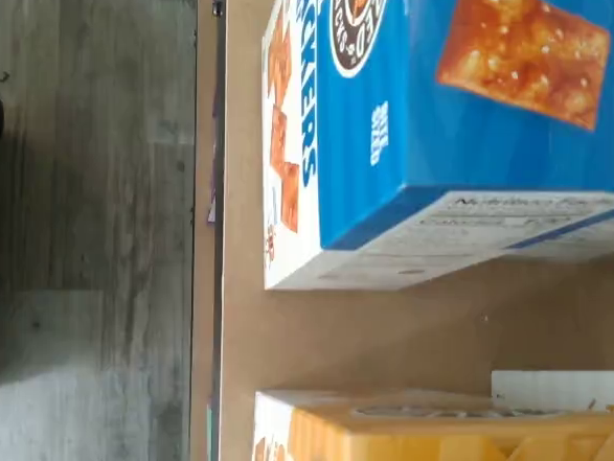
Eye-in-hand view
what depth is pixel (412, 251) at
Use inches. ~8.1 inches
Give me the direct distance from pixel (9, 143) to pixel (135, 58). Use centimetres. ~24.8 centimetres
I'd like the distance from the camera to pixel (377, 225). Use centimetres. ~16.2 centimetres
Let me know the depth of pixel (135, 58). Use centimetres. ~108.5 centimetres
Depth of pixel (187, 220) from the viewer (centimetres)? ~104.5 centimetres
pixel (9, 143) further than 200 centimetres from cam no
